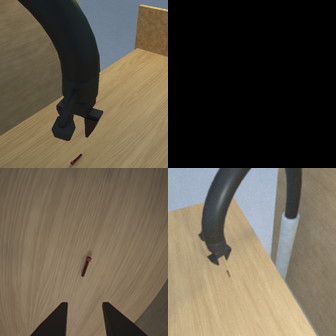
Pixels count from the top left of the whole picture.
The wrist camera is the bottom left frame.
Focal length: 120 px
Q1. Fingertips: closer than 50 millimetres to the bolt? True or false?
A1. False

